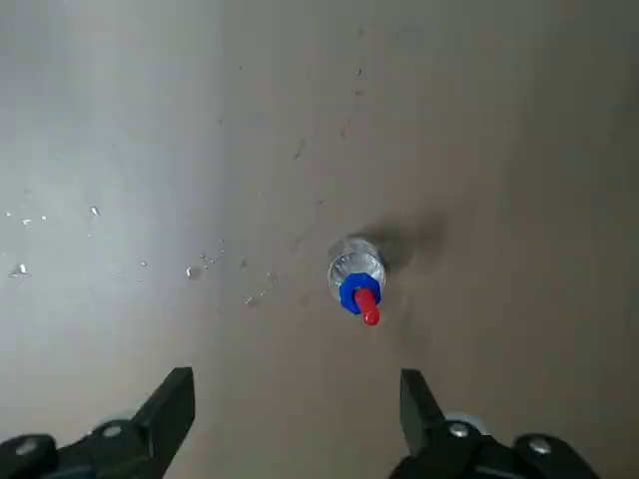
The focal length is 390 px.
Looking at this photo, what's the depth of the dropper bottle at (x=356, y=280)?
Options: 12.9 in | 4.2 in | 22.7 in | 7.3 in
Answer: 12.9 in
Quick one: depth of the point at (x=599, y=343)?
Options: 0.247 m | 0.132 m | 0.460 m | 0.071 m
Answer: 0.460 m
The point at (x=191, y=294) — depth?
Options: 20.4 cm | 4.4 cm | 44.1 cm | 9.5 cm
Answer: 44.1 cm
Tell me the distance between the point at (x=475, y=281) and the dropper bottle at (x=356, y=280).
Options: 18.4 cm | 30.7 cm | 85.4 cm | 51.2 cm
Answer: 18.4 cm
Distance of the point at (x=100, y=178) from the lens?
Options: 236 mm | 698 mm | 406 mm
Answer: 406 mm
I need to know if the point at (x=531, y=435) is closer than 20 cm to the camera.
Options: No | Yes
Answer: Yes
